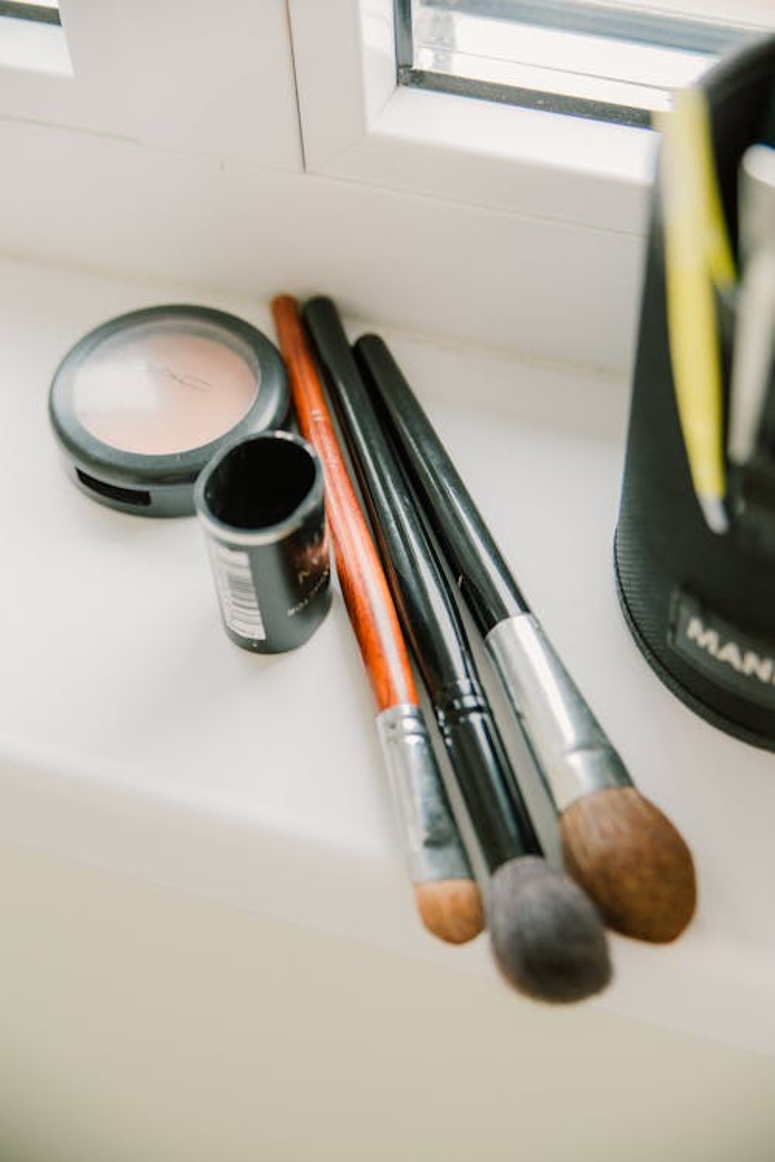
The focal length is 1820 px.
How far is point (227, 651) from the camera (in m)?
0.419
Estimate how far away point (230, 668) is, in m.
0.416
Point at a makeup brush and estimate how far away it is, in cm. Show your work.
Position in the image: (470, 738)
Edges: (315, 304), (569, 998)
Apparent span = sqrt((569 - 315)**2 + (998 - 304)**2) = 739 px
Actual span ~ 15.4 cm
Distance from the camera = focal length * actual span / apparent span = 1820 * 15.4 / 739 = 37.9 cm
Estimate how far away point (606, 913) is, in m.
0.357
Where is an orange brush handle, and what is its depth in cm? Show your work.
Position in the image: (346, 524)
Edges: (281, 295), (399, 701)
Apparent span = sqrt((399 - 281)**2 + (701 - 295)**2) = 423 px
Actual span ~ 9.6 cm
Distance from the camera = focal length * actual span / apparent span = 1820 * 9.6 / 423 = 41.3 cm
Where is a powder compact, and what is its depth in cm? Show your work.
Position in the image: (161, 402)
Edges: (65, 457), (270, 343)
Apparent span = sqrt((270 - 65)**2 + (457 - 343)**2) = 235 px
Actual span ~ 5.8 cm
Distance from the camera = focal length * actual span / apparent span = 1820 * 5.8 / 235 = 44.9 cm
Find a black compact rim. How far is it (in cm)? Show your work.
Position in the image: (163, 462)
Edges: (58, 434), (281, 363)
Apparent span = sqrt((281 - 58)**2 + (434 - 363)**2) = 234 px
Actual span ~ 5.7 cm
Distance from the camera = focal length * actual span / apparent span = 1820 * 5.7 / 234 = 44.3 cm
